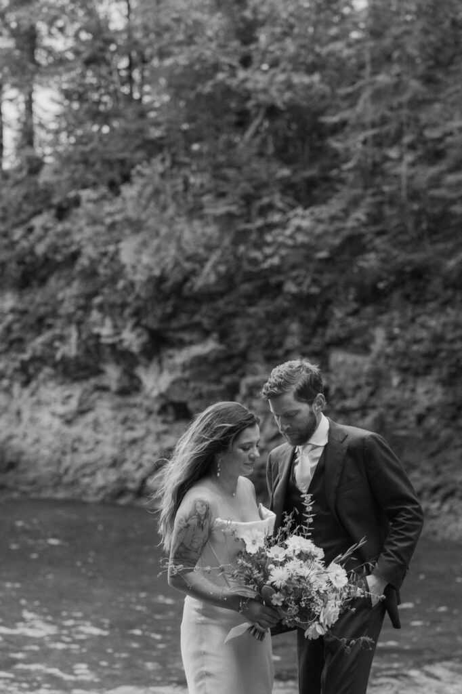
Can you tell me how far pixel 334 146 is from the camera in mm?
13688

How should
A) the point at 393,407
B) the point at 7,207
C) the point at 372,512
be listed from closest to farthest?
the point at 372,512
the point at 393,407
the point at 7,207

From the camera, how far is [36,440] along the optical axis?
15516 millimetres

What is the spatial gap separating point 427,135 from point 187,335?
18.2ft

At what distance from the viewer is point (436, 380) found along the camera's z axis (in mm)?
12242

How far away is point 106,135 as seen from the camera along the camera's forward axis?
16922 millimetres

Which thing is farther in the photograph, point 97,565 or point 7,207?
point 7,207

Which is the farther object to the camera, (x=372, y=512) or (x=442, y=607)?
(x=442, y=607)

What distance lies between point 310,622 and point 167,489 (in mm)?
900

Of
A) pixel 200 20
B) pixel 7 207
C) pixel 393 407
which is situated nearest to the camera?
pixel 393 407

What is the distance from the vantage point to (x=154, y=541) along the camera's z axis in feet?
38.7

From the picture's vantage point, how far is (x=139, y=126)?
53.6 feet

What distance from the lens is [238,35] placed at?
15.4 metres

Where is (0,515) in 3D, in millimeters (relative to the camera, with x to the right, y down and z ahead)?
(-4013, 2929, 13422)

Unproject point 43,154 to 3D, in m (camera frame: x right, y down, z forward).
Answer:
(-4.42, -4.55, 18.20)

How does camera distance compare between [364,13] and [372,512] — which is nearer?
[372,512]

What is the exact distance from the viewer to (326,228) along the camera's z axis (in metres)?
13.2

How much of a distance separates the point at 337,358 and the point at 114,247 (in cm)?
512

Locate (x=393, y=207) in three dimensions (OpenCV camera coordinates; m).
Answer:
(2.82, -2.41, 13.34)

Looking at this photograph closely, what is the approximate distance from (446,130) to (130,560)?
8.22 m

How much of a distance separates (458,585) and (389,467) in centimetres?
576

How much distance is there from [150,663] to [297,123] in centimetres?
1117

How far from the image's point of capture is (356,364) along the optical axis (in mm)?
12867
